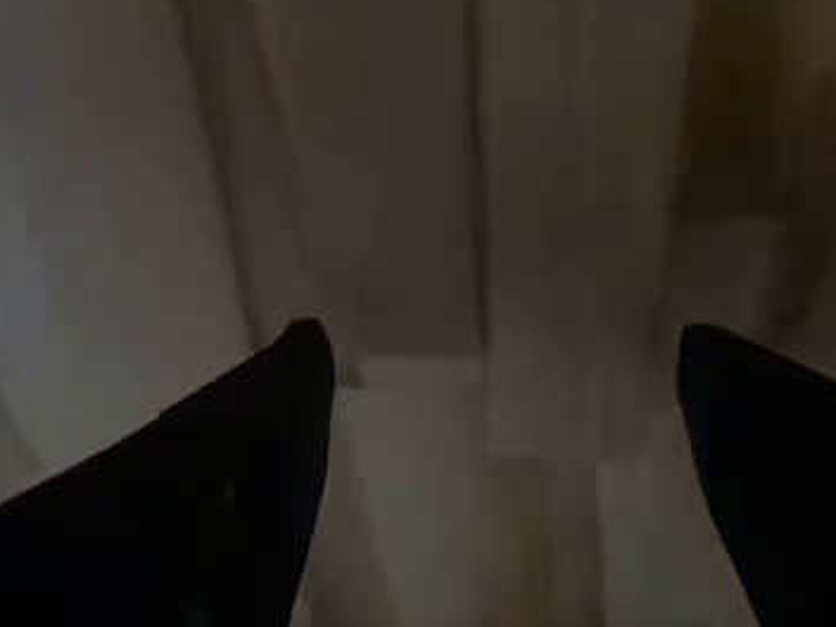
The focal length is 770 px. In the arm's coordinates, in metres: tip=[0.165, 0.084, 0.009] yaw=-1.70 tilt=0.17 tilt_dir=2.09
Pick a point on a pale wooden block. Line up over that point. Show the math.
Pale wooden block: pixel (583, 200)
Where the gripper would land: (526, 296)
Gap right in the picture ≈ 0.008 m
Gap up in the picture ≈ 0.018 m
Picture right, in the arm's axes = (cos(yaw), sin(yaw)) = (cos(-1.70), sin(-1.70)) = (-0.129, -0.992)
Picture up, in the arm's axes = (-sin(yaw), cos(yaw)) = (0.992, -0.129)
Move = gap right * picture right + gap up * picture up = 0.008 * (-0.129, -0.992) + 0.018 * (0.992, -0.129) = (0.017, -0.010) m
New position = tip + move = (0.165, 0.084) + (0.017, -0.010) = (0.182, 0.074) m
Distance to move = sqrt(0.017^2 + (-0.010)^2) = 0.01972 m
Lined up to begin with (within 0.02 m)? 0.01972 < 0.02, so yes
